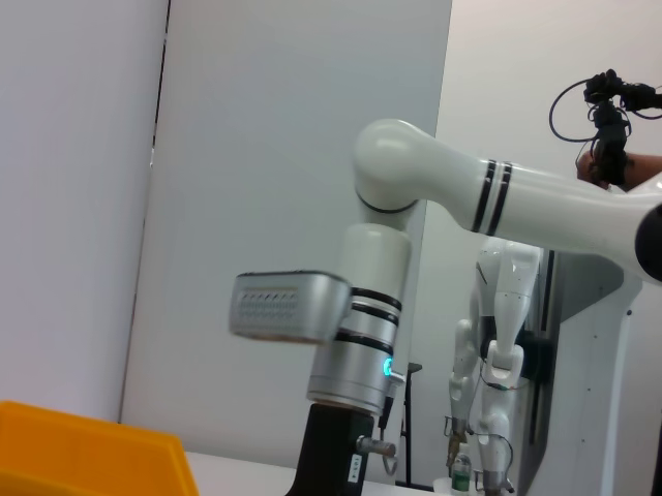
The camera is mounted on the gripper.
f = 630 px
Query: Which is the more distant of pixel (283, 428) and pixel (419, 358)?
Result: pixel (419, 358)
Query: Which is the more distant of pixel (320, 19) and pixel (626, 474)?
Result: pixel (626, 474)
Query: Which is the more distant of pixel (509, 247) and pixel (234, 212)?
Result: pixel (509, 247)
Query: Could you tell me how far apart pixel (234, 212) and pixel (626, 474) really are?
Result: roughly 2.441 m
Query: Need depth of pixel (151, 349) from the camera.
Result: roughly 0.893 m
